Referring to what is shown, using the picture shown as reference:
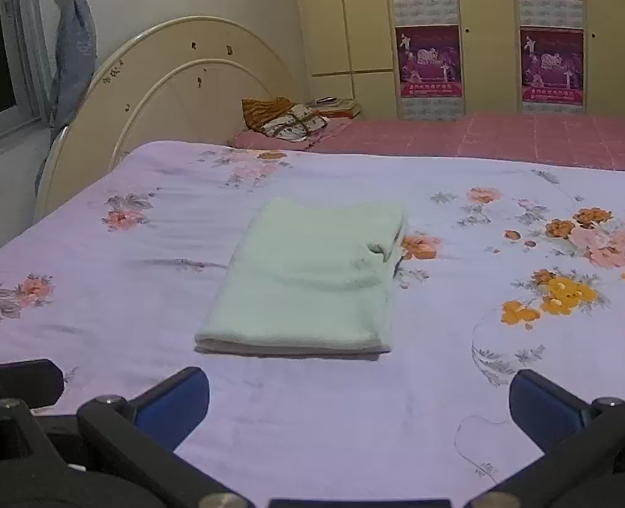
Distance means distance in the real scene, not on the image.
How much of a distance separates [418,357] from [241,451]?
174 millimetres

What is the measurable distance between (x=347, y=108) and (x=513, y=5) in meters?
1.220

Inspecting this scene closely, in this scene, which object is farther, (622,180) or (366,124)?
(366,124)

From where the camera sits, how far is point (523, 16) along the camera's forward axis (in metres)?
2.272

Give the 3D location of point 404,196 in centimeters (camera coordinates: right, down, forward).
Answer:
(14.1, -8.9, 70.4)

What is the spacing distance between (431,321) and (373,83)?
105.30 inches

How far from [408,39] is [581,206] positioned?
2375mm

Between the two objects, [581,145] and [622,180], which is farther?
[581,145]

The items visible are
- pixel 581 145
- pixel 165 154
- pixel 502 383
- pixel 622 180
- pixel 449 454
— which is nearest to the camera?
pixel 449 454

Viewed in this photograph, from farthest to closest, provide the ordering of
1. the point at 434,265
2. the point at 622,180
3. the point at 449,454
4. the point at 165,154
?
the point at 165,154 → the point at 622,180 → the point at 434,265 → the point at 449,454

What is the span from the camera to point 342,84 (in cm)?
290.1

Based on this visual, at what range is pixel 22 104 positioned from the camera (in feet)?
4.144

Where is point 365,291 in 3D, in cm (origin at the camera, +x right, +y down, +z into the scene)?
(5.2, 3.7, 46.1)

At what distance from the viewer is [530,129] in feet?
6.004

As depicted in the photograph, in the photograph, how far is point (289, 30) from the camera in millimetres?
2634

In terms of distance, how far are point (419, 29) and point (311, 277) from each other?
2572mm

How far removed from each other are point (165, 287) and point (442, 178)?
46.9cm

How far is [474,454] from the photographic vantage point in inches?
11.63

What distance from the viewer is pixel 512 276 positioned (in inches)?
19.03

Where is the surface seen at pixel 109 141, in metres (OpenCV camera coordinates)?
(-0.707, -0.387, 1.463)

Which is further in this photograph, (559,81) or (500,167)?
(559,81)

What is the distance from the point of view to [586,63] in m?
2.255

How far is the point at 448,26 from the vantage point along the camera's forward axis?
247.7 centimetres
